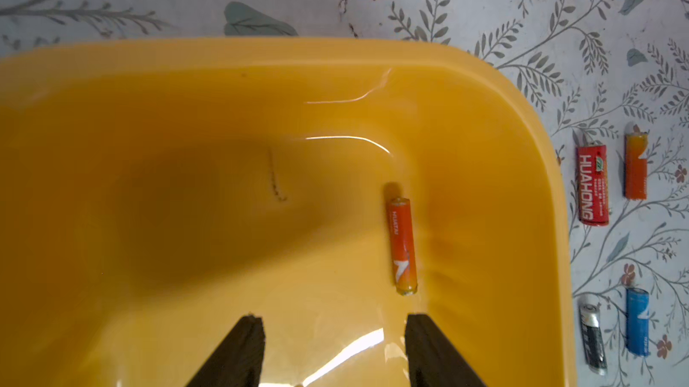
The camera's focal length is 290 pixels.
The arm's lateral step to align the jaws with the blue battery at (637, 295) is 7.8 inches right.
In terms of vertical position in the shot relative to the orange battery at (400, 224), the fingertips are further down.
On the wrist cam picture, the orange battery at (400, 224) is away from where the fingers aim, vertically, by 0.3 inches up.
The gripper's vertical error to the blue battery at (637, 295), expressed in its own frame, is 2.8 inches down.
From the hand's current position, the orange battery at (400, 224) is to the right.
